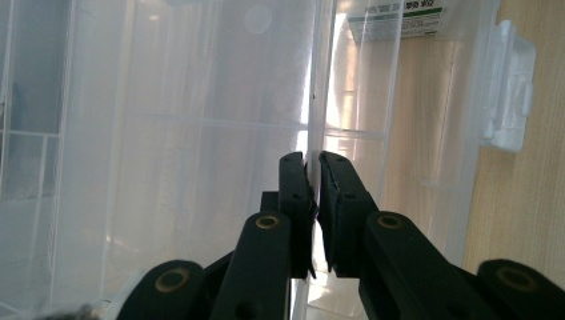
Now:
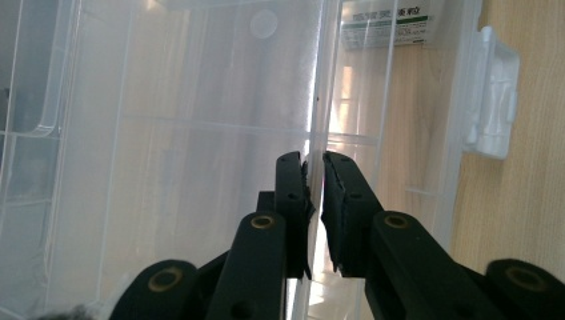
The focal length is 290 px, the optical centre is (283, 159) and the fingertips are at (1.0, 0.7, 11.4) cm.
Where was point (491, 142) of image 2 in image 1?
[505, 135]
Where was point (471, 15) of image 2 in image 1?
[489, 9]
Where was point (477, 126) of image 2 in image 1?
[494, 120]
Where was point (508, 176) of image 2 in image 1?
[520, 168]
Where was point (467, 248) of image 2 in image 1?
[478, 239]
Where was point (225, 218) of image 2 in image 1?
[237, 213]
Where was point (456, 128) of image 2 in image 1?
[472, 123]
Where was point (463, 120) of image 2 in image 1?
[479, 115]
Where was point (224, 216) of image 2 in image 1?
[235, 212]
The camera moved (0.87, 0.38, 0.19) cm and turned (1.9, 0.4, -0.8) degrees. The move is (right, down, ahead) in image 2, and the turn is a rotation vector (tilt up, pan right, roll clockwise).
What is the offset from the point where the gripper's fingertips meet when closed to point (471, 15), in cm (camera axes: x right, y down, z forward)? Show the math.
In image 1: (489, 9)
Lens distortion: small
Corrected for the turn = (489, 9) rotated by (-1.9, -0.4, 0.8) degrees = (485, 24)
Parallax in x = 485 - 471 = 14 px
Pixels from centre = 485 - 283 = 202 px
Depth = (focal length * move right - pixels from centre * move ahead) / parallax = (290 * 0.87 - 202 * 0.19) / 14 = (252.3 - 38.38) / 14 = 213.92 / 14 = 15.3 cm
Right of the camera = (x - centre x) * depth / focal length = (471 - 283) * 15.3 / 290 = 9.9 cm
Down from the camera = (y - centre y) * depth / focal length = (15 - 159) * 15.3 / 290 = -7.6 cm
From the fingertips = (right, down, depth) - fingertips = (9.9, -7.6, 15.3) - (1.0, 0.7, 11.4) = (8.9, -8.3, 3.9) cm
Between the fingers? no
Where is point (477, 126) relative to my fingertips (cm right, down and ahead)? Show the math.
In image 1: (494, 120)
Lens distortion: small
Corrected for the turn = (494, 120) rotated by (-1.9, -0.4, 0.8) degrees = (491, 133)
Parallax in x = 491 - 477 = 14 px
Pixels from centre = 491 - 283 = 208 px
Depth = (focal length * move right - pixels from centre * move ahead) / parallax = (290 * 0.87 - 208 * 0.19) / 14 = (252.3 - 39.52) / 14 = 212.78 / 14 = 15.2 cm
Right of the camera = (x - centre x) * depth / focal length = (477 - 283) * 15.2 / 290 = 10.2 cm
Down from the camera = (y - centre y) * depth / focal length = (126 - 159) * 15.2 / 290 = -1.7 cm
From the fingertips = (right, down, depth) - fingertips = (10.2, -1.7, 15.2) - (1.0, 0.7, 11.4) = (9.2, -2.4, 3.8) cm
Between the fingers? no
